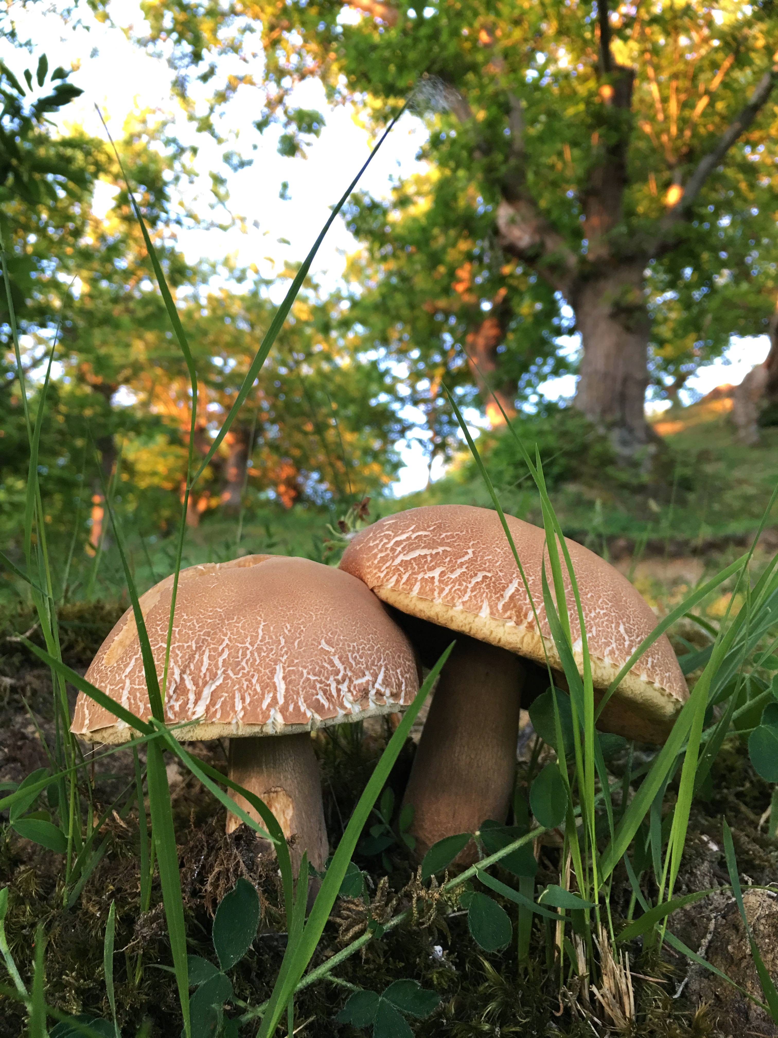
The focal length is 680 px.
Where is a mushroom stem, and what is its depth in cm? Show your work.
Location: (466, 745)
Opposite edges: (420, 857), (493, 646)
Size in the image = √((493 - 420)² + (857 - 646)²) = 223 px
True size ≈ 8.1 cm
Depth = focal length · true size / size in the image = 680 · 8.1 / 223 = 24.7 cm
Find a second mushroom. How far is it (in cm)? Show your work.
Location: (499, 651)
Opposite edges: (424, 508), (508, 806)
Size in the image = √((508 - 424)² + (806 - 508)²) = 310 px
True size ≈ 10.4 cm
Depth = focal length · true size / size in the image = 680 · 10.4 / 310 = 22.8 cm
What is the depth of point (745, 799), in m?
0.258
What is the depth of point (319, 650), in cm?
20.9
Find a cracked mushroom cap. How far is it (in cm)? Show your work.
Location: (255, 652)
Opposite edges: (87, 671), (405, 636)
Size in the image = √((405 - 87)² + (671 - 636)²) = 320 px
True size ≈ 9.8 cm
Depth = focal length · true size / size in the image = 680 · 9.8 / 320 = 20.8 cm
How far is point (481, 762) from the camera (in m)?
0.244
